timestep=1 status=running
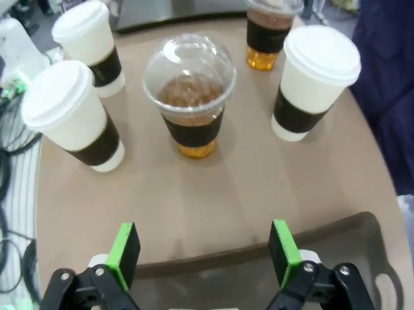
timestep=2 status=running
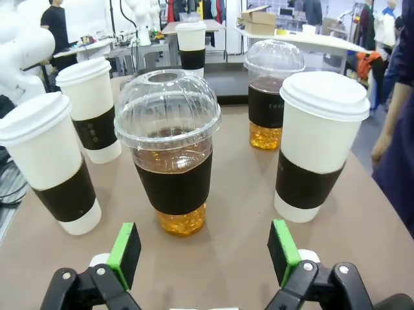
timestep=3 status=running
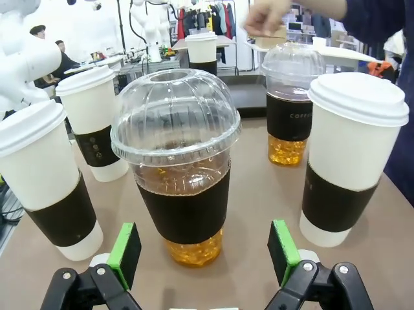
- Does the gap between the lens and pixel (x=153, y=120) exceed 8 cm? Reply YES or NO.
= YES
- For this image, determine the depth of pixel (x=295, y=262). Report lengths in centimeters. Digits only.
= 10
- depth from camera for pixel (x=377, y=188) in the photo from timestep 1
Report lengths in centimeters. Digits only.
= 31
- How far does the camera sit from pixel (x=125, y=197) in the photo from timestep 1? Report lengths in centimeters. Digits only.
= 31
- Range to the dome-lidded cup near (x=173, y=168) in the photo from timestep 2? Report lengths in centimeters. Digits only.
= 18
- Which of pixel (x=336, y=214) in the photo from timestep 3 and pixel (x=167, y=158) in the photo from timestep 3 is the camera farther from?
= pixel (x=336, y=214) in the photo from timestep 3
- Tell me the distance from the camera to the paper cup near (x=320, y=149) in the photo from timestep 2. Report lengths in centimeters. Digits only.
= 19
